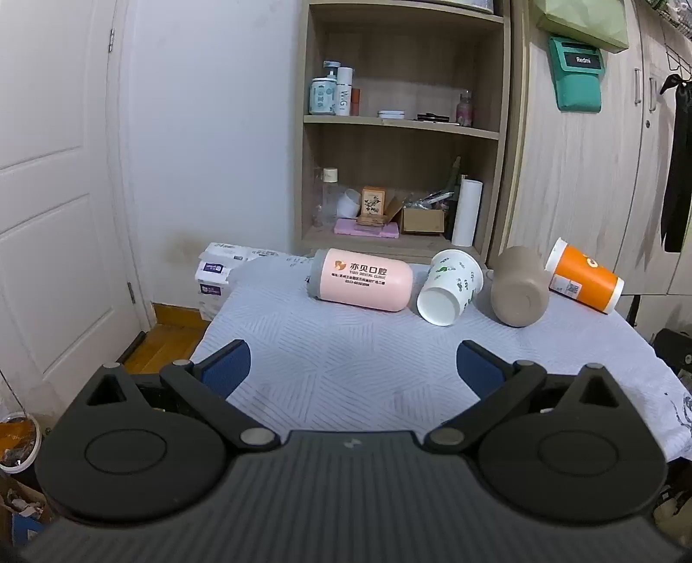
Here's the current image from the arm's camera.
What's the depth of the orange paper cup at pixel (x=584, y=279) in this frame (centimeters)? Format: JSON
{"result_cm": 39.6}
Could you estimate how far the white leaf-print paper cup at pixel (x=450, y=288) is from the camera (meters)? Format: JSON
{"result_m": 0.340}
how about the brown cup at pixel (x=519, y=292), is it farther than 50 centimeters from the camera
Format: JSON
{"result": false}
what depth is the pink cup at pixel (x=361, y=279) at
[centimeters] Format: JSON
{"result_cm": 35.8}
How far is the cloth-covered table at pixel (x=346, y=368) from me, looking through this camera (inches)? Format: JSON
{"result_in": 11.3}
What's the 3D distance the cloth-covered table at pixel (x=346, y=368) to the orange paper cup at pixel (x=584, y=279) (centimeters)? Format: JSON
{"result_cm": 38.3}
